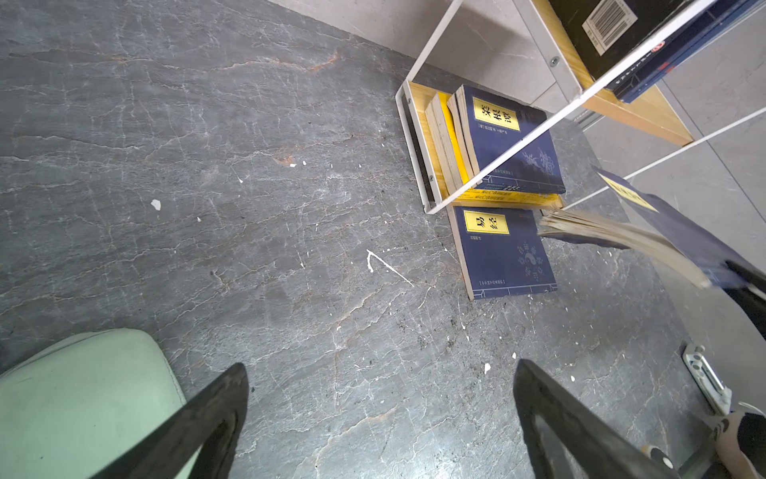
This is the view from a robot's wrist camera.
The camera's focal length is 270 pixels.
(1) In the left-right direction, how far is the blue book located at 501,252 from the fingers? A rough figure will do.
Solution: Probably 18 cm to the right.
(2) How far forward must the end effector still travel before its fingertips come level with the blue book located at 501,252? A rough figure will do.
Solution: Around 28 cm to go.
(3) Along the gripper's forward direction, how far do the fingertips have left to the yellow cover label located at 488,112? A rough figure will do.
Solution: Approximately 33 cm.
(4) Relative to where the hand is now, is the yellow cover label located at 488,112 left or right?
Solution: Right, I think.
